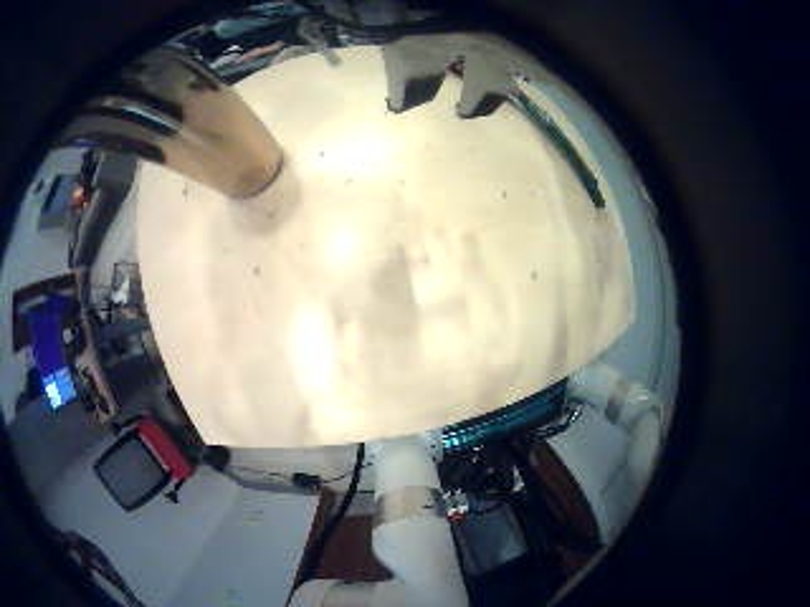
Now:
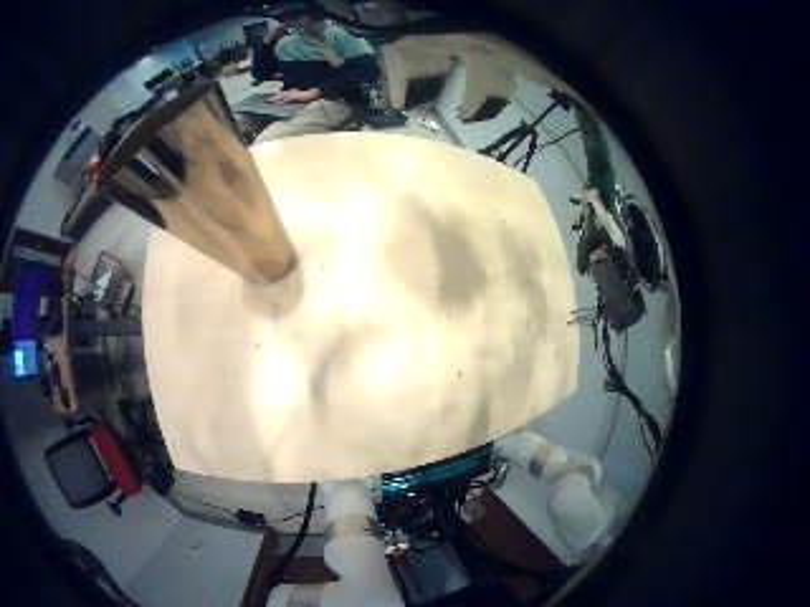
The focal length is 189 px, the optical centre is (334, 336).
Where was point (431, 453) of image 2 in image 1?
[501, 396]
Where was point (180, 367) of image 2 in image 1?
[184, 326]
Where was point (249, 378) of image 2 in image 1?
[255, 317]
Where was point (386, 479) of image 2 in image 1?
[447, 432]
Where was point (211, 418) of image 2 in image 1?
[225, 377]
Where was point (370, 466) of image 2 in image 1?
[429, 417]
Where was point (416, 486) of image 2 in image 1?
[479, 439]
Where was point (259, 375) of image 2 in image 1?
[266, 310]
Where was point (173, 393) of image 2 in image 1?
[183, 358]
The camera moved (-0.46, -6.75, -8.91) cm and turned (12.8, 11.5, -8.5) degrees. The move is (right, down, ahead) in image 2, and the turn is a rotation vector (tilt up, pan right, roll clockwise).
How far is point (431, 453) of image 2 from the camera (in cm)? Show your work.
Same point in image 1: (501, 396)
Lens distortion: too large to triangulate
Estimated depth ≈ 32.0 cm
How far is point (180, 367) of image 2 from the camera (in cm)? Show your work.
Same point in image 1: (184, 326)
Lens distortion: too large to triangulate
Estimated depth ≈ 31.3 cm
